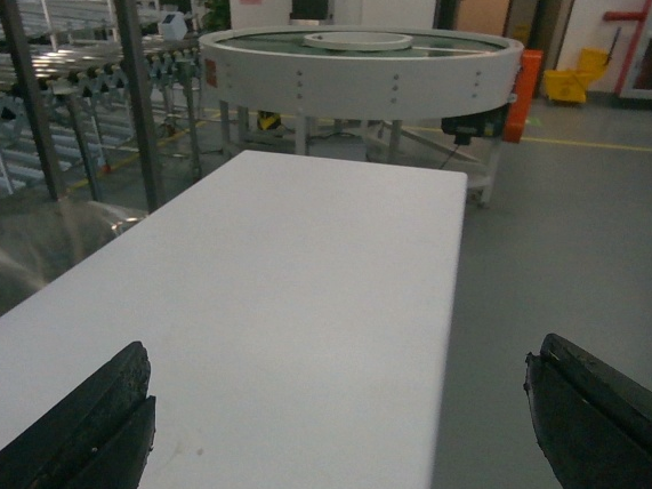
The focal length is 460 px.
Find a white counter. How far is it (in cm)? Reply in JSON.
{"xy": [294, 289], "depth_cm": 58.3}
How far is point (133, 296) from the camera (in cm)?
56.8
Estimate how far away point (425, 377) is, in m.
0.442
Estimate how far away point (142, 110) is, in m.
1.176
